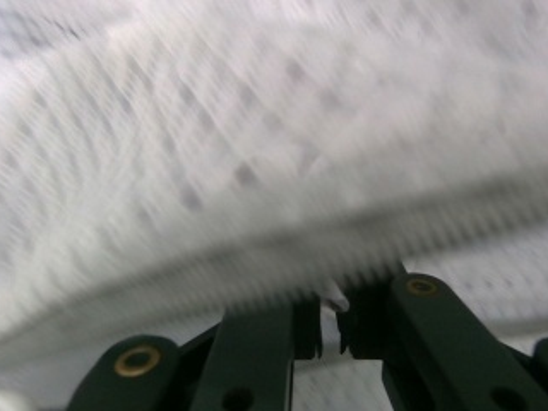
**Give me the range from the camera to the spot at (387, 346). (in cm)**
7.4

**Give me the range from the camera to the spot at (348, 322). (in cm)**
7.8

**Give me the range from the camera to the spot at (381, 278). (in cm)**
7.7

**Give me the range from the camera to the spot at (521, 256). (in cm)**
12.8

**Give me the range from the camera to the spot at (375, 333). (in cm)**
7.7

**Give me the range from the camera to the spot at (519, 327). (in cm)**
12.2

